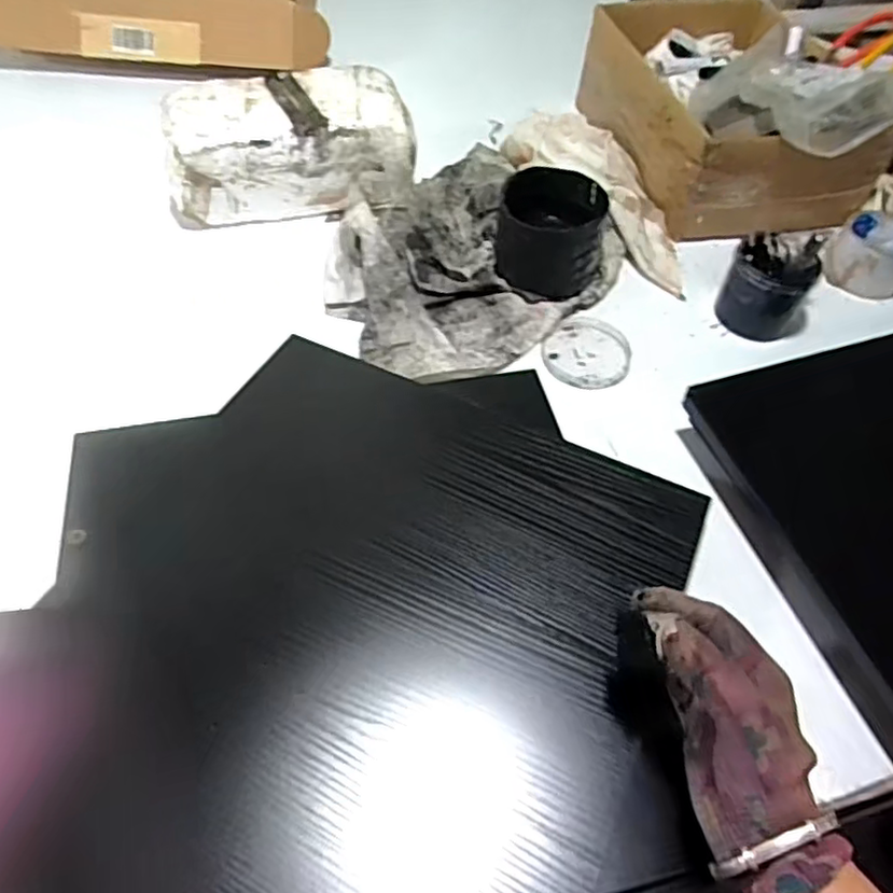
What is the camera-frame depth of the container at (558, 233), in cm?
71.6
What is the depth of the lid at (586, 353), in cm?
67.7
